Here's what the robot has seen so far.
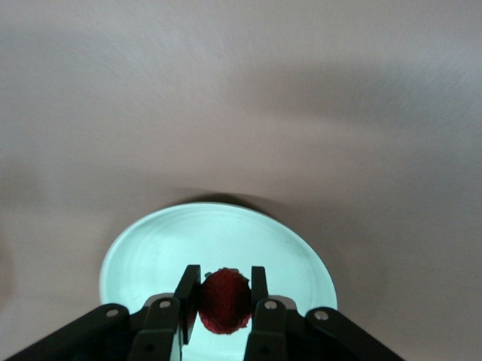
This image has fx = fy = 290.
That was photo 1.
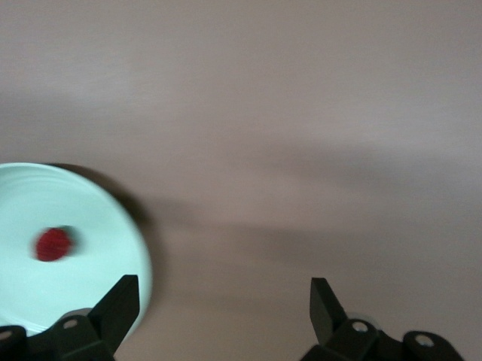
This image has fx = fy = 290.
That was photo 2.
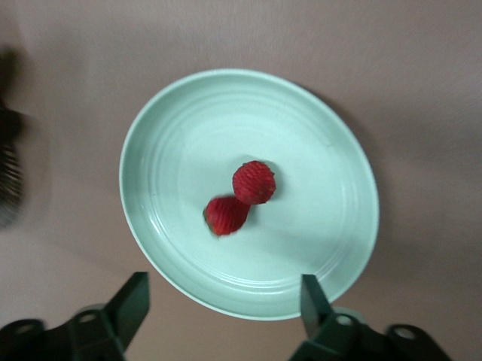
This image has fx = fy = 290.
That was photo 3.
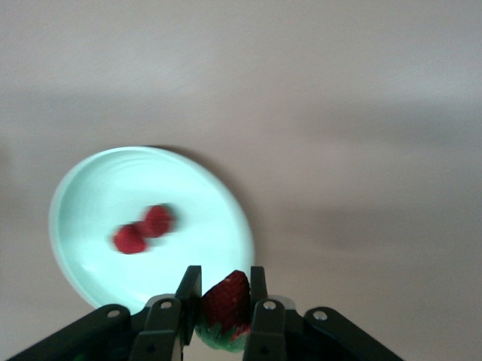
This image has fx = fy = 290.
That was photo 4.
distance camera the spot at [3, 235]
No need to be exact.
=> It's roughly 33 centimeters from the lens.
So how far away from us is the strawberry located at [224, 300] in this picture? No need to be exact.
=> Somewhere near 13 centimeters.
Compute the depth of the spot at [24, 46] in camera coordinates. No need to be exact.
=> That's 27 centimeters.
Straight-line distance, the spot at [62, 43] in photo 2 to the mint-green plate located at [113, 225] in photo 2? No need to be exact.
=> My estimate is 16 centimeters.
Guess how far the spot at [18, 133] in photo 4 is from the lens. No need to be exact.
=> Around 29 centimeters.
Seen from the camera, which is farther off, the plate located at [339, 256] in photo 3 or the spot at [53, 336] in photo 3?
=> Farther: the plate located at [339, 256] in photo 3
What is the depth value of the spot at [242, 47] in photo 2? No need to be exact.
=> Looks like 25 centimeters.
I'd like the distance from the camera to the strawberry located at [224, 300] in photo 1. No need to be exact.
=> 14 centimeters.
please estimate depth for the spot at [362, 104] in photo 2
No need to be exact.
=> It's roughly 26 centimeters from the lens.
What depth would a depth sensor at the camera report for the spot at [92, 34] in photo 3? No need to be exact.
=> I'd say 23 centimeters.
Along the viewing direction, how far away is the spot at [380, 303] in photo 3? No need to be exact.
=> That's 23 centimeters.
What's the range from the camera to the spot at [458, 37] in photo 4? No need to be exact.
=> Close to 22 centimeters.
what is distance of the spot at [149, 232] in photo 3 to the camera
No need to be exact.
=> Around 26 centimeters.
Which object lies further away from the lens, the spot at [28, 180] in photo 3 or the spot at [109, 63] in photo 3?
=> My answer is the spot at [28, 180] in photo 3.
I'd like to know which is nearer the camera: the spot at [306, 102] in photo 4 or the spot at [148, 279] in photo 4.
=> the spot at [306, 102] in photo 4
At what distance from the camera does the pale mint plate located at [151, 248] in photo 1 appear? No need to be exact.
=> About 24 centimeters from the camera.
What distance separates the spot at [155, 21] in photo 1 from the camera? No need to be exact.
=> Somewhere near 19 centimeters.
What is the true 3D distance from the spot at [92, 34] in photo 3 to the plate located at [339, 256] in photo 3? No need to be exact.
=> Close to 26 centimeters.
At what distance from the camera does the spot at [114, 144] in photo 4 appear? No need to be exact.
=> Looks like 28 centimeters.
